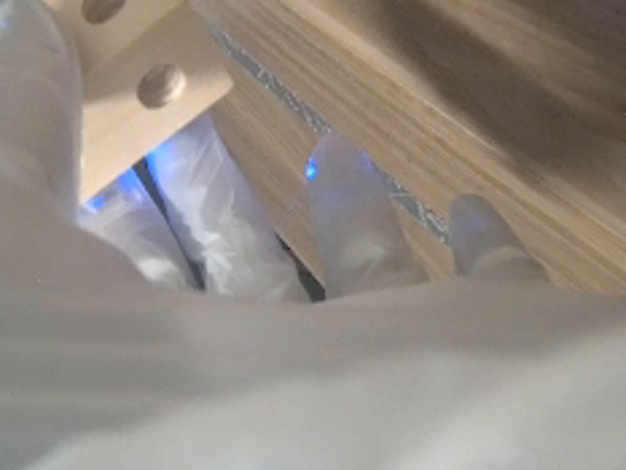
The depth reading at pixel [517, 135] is 21.0 cm.
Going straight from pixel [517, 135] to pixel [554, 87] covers 2.9 cm.
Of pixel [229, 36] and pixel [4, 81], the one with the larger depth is pixel [229, 36].
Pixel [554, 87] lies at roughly 18.2 cm from the camera.
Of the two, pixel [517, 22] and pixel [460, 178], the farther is pixel [460, 178].
